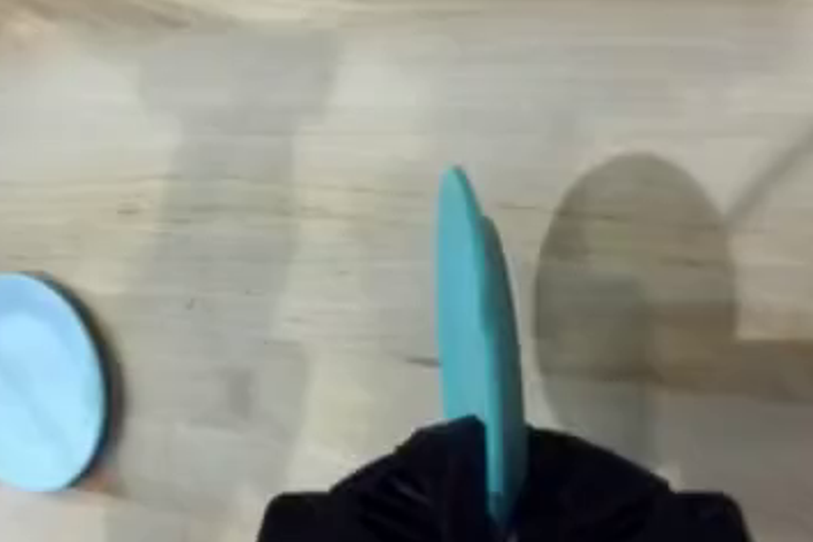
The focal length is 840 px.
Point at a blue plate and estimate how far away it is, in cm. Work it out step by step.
Position in the image: (21, 370)
Edges: (26, 276), (26, 488)
Apparent size = 488 - 276 = 212 px
Actual size ≈ 11.3 cm
Depth = focal length * actual size / apparent size = 840 * 11.3 / 212 = 44.8 cm
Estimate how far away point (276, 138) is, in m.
0.361
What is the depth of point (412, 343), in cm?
35.2
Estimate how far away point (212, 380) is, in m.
0.397
